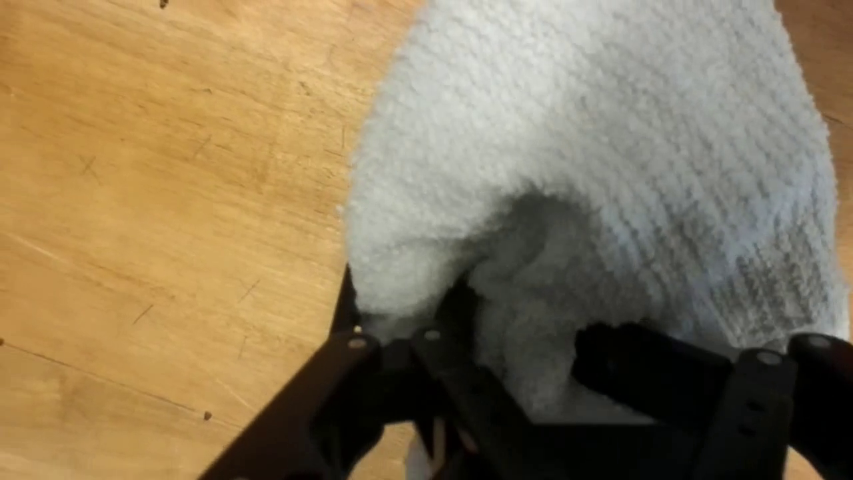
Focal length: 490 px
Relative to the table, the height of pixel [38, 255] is 0.0 inches.
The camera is 10.7 inches above the table.
